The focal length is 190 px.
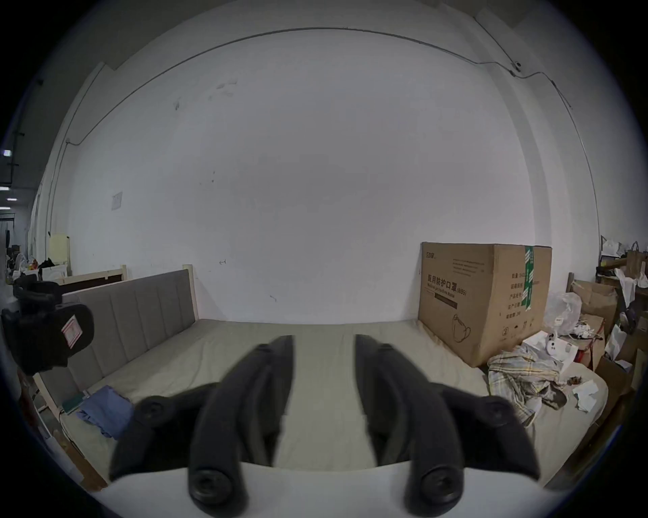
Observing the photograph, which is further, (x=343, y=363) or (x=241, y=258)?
(x=241, y=258)

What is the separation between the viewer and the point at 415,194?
1071 mm

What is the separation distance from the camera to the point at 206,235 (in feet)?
3.602

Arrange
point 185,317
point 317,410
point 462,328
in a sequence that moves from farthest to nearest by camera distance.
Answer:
point 185,317, point 462,328, point 317,410

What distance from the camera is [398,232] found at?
1.098 meters

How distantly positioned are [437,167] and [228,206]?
4.558ft

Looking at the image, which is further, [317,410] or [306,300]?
[306,300]

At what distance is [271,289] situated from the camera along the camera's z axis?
3.688ft

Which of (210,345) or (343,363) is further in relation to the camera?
(210,345)

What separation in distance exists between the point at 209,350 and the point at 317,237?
0.836 metres

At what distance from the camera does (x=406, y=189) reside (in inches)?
42.12

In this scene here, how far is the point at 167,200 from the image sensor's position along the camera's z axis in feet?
3.521

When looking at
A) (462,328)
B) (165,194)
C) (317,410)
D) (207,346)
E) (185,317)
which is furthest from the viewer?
(165,194)

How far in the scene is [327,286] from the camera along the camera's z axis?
1123 millimetres

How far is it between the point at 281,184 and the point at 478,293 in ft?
3.765

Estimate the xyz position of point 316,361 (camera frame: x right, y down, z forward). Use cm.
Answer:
(-3.1, 42.3, 72.4)

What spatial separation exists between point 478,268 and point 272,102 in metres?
1.559

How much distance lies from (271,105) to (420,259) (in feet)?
4.764

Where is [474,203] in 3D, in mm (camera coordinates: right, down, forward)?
(1075, -397, 1058)

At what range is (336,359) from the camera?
73.7 centimetres

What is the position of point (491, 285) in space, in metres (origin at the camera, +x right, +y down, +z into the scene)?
(0.600, 0.093, 0.512)

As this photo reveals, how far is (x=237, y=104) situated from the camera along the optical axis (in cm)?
102.1

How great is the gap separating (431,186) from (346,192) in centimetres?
56.9
